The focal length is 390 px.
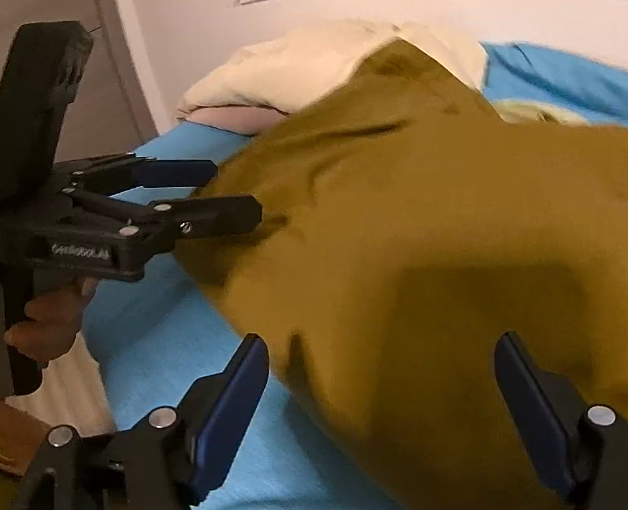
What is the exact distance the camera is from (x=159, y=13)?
0.969m

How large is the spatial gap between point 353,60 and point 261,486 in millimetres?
370

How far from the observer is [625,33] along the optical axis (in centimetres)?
27.4

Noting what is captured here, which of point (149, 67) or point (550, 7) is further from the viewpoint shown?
point (149, 67)

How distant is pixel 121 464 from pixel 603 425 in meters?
0.098

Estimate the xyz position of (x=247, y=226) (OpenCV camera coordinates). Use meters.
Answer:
(-0.032, -0.013, 0.183)

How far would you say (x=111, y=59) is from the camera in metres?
1.160

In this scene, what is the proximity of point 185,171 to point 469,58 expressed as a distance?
0.350 meters

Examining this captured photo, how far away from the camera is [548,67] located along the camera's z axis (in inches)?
14.25

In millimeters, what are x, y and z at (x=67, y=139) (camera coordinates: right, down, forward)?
(-906, -393, 1155)

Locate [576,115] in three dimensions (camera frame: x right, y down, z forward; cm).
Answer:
(27.3, -14.9, 32.4)

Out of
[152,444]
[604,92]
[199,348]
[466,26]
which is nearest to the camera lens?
[152,444]

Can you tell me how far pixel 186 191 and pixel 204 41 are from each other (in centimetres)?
83.0

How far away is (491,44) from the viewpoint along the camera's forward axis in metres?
0.413

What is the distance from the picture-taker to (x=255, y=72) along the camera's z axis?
1.352 ft

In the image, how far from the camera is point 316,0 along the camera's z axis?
0.569m

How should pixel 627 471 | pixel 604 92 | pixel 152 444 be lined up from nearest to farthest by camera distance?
pixel 627 471, pixel 152 444, pixel 604 92

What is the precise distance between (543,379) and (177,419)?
83mm

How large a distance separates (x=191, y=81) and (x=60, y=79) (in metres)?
1.079

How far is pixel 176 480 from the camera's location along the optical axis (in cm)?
6.3

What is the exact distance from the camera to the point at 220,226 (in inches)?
6.75

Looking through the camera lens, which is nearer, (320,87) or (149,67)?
(320,87)

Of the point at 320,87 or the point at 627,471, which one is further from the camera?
the point at 320,87
